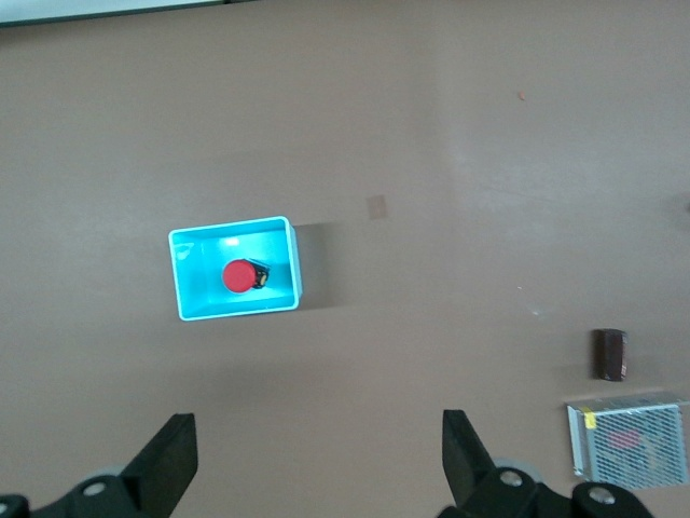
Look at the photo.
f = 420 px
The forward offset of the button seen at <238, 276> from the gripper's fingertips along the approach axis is 312mm.
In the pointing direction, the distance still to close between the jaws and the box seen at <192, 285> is 367mm.
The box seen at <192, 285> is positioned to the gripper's left.
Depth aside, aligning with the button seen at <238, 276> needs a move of 114mm to the left and 20mm up.
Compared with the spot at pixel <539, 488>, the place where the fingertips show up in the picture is higher.
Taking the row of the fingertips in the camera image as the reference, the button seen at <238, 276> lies above it.
